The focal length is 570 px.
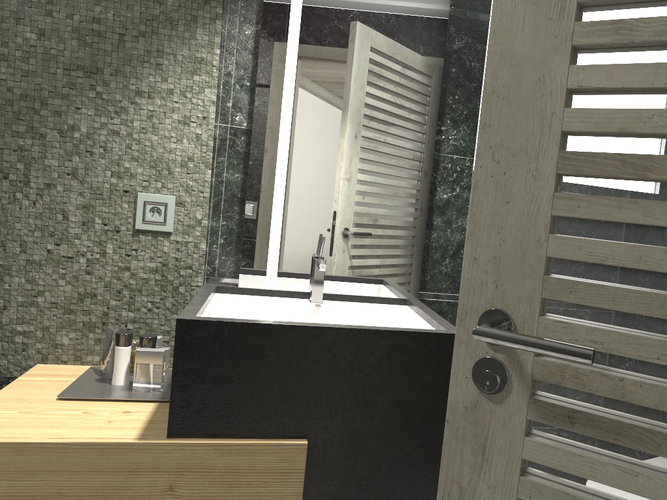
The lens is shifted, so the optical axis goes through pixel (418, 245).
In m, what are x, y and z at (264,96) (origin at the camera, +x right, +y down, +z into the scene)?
(-0.55, -0.53, 2.03)

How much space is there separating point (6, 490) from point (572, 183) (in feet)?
5.02

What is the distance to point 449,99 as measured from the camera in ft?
7.36

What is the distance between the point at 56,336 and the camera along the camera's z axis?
1978 millimetres

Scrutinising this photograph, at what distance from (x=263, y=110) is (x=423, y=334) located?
1010 mm

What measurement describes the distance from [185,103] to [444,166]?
0.98 meters

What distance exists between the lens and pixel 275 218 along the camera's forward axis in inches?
81.8

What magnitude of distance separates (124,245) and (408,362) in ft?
3.67

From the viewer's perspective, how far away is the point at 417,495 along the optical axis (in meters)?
1.69

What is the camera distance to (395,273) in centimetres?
220

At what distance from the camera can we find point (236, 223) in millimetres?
2090

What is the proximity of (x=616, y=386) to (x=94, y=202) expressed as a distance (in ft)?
6.05

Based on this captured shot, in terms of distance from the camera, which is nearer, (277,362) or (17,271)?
(277,362)

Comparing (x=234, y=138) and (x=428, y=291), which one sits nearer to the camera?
(x=234, y=138)

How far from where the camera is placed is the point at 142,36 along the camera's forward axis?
1.96m

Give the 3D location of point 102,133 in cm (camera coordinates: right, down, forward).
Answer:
(-109, -39, 196)

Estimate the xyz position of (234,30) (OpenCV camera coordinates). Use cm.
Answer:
(-66, -77, 203)

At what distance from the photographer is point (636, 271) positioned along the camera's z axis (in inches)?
33.5

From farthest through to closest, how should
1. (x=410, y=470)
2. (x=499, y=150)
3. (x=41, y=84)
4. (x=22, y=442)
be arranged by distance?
(x=41, y=84)
(x=410, y=470)
(x=22, y=442)
(x=499, y=150)

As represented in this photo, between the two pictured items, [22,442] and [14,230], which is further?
[14,230]

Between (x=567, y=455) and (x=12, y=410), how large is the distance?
153 centimetres

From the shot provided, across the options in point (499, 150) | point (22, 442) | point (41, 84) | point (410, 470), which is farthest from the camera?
point (41, 84)

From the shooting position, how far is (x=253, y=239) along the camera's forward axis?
2.07 meters
